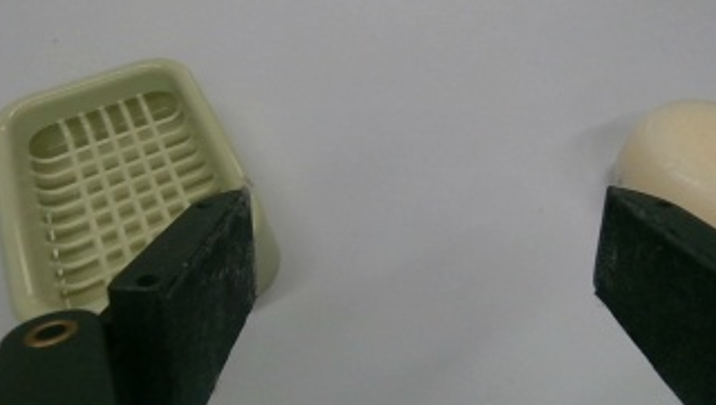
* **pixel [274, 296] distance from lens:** 193 mm.
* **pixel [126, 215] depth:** 201 mm.
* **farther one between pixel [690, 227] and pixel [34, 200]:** Pixel [34, 200].
